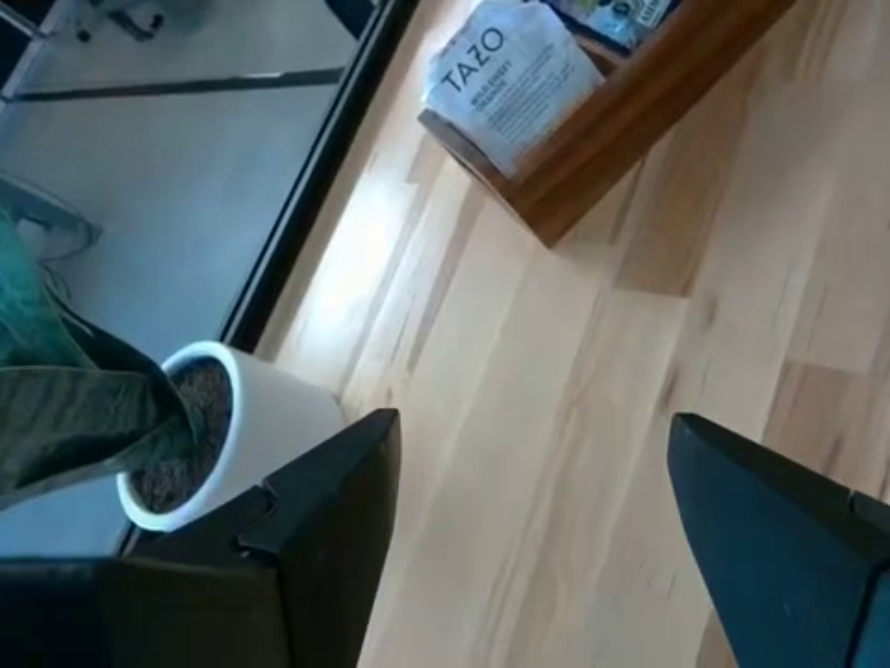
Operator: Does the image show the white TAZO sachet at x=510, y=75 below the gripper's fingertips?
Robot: no
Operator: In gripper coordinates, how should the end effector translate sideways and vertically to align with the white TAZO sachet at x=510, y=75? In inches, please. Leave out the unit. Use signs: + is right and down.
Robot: [-0.1, -3.0]
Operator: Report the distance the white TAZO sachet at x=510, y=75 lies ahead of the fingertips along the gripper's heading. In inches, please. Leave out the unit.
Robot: 8.1
